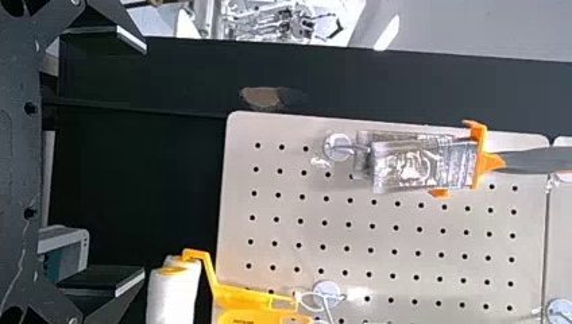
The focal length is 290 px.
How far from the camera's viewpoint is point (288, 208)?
35.6 centimetres

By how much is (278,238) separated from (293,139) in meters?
0.12

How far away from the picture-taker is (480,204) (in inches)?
14.05

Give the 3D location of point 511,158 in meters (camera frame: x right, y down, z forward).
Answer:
(0.210, -0.002, 0.269)

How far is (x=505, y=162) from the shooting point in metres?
0.27

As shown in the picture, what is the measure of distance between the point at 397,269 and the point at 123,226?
1.184ft

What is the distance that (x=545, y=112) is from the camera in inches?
15.32

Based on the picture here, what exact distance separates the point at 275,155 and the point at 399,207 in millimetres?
164

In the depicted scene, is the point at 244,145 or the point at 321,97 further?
the point at 321,97

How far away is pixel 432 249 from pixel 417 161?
152 millimetres

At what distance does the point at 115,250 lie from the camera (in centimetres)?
39.3

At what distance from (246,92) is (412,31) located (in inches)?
61.01

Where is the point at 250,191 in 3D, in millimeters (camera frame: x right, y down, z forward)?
(-44, 37, 357)

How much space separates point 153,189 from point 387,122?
33.0 centimetres

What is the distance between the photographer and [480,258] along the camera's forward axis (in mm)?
355

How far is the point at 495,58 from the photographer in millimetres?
396

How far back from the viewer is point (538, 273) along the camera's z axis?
1.165 ft

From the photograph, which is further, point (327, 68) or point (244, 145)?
point (327, 68)

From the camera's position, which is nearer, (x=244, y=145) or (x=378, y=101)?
(x=244, y=145)

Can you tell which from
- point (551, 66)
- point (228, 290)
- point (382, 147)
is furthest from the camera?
point (551, 66)

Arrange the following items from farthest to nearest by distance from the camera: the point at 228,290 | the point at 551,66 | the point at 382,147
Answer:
the point at 551,66 → the point at 228,290 → the point at 382,147

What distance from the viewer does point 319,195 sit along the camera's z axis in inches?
14.05

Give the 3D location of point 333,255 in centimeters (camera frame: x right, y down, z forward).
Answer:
(5.8, 11.5, 35.4)
